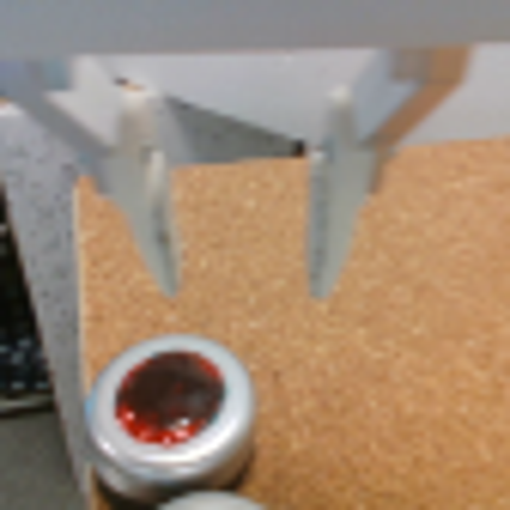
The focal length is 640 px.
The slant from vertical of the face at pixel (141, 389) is 85 degrees.
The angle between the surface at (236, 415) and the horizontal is 25 degrees.
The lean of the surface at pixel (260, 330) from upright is 90 degrees.
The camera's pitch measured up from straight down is 47 degrees.
